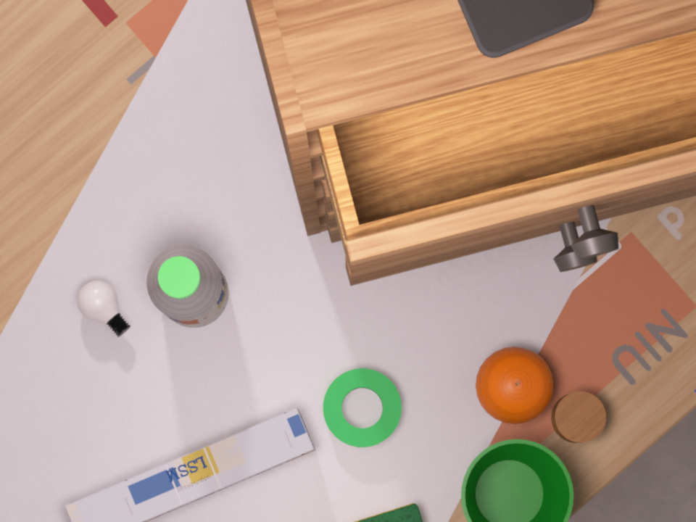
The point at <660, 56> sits 1.31 m from the camera.
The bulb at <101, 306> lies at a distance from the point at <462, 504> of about 0.32 m.
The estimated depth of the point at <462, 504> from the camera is 1.63 m.
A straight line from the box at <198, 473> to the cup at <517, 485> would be 0.25 m long.
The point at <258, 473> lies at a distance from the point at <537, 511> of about 0.22 m.
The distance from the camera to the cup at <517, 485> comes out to 1.72 m.
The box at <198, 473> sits 1.68 m from the camera.
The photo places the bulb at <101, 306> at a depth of 1.71 m.
